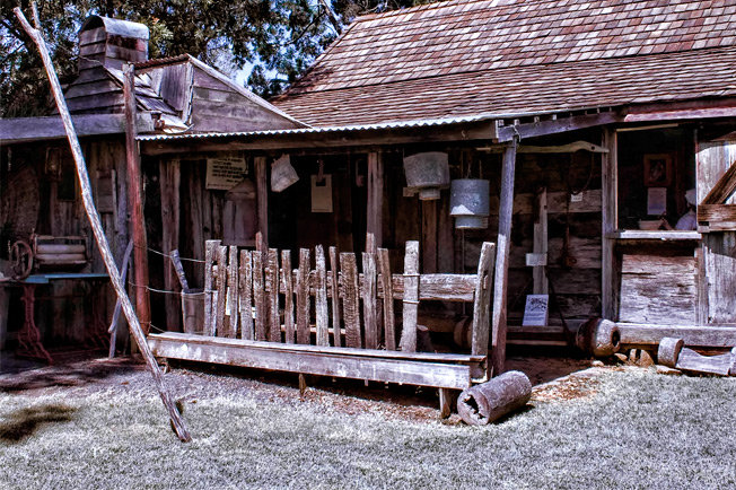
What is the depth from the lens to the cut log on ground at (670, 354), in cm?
826.6
